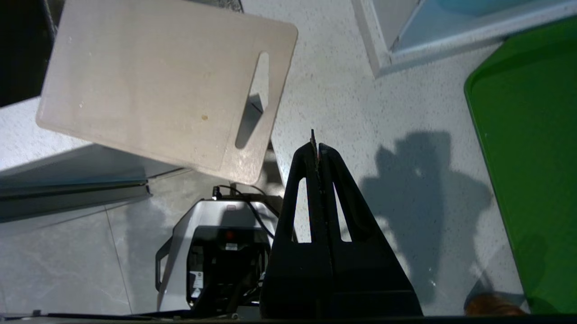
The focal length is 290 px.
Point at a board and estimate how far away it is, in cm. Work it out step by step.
Location: (158, 86)
Edges: (53, 46), (278, 106)
Size in the image = sqrt((278 - 53)^2 + (106 - 46)^2) = 233 px
True size ≈ 37.7 cm
Distance = focal length * true size / size in the image = 290 * 37.7 / 233 = 46.9 cm
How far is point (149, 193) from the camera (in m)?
1.403
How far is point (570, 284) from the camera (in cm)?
39.3
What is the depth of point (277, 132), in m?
0.436
